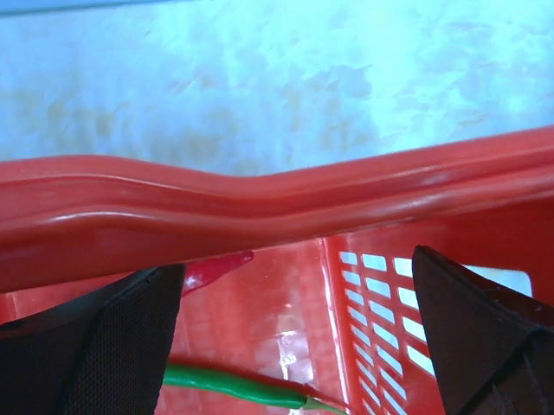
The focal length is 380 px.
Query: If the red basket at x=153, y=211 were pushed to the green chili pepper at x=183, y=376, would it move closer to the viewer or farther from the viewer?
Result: farther
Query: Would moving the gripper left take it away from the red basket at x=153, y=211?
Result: nope
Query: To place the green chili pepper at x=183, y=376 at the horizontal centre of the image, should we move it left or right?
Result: right
